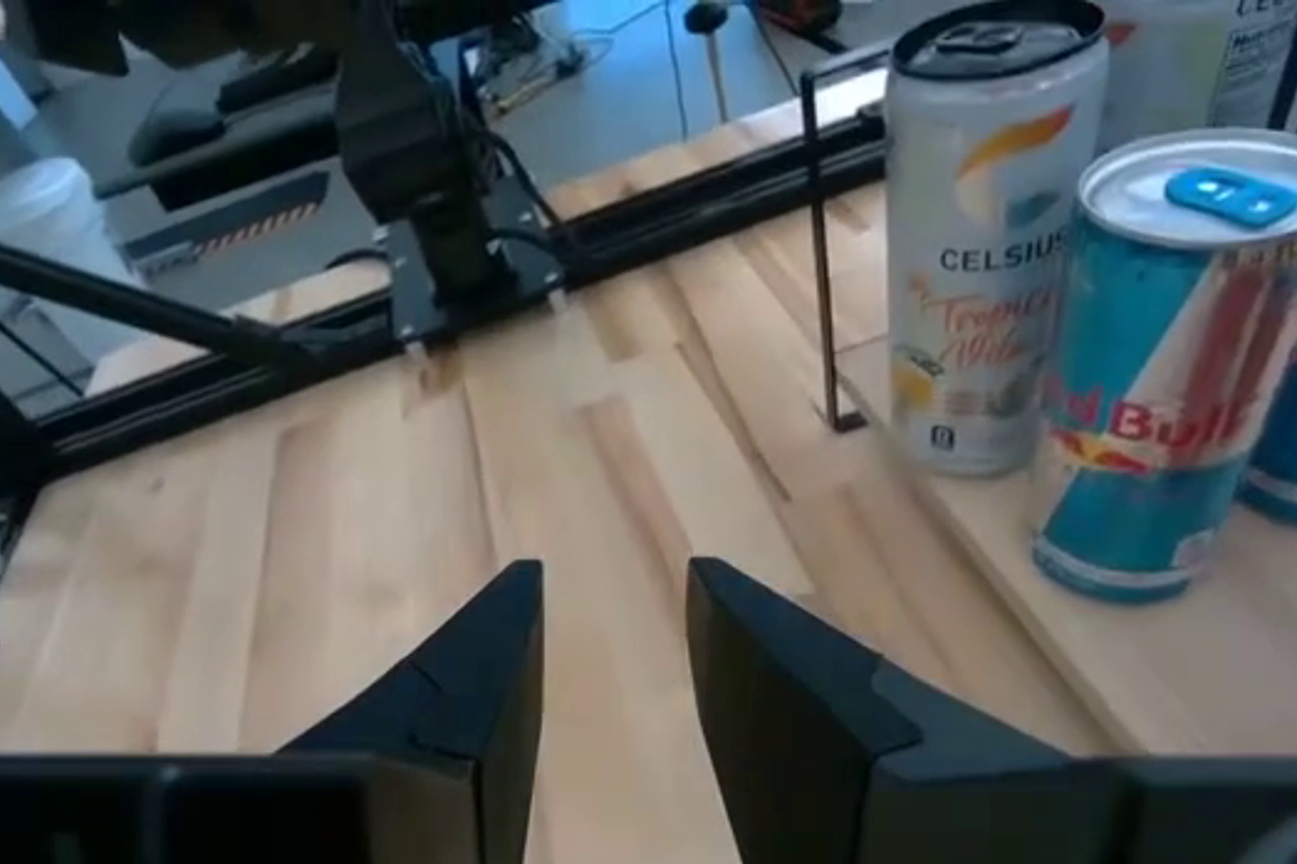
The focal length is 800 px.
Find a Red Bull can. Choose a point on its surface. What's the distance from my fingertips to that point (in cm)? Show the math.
Where the fingertips would meet: at (626, 587), depth: about 10.9 cm
Red Bull can: at (1184, 372), depth: about 19.5 cm
Forward = object depth - fingertip depth = 19.5 - 10.9 = 8.6 cm
Right of the fingertips: about 14.6 cm
Down from the fingertips: about -3.8 cm
Total distance = sqrt(forward^2 + right^2 + down^2) = sqrt(8.6^2 + 14.6^2 + (-3.8)^2) = 17.4 cm
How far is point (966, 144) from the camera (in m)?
0.23
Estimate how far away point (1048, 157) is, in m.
0.23
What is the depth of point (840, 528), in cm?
36.7
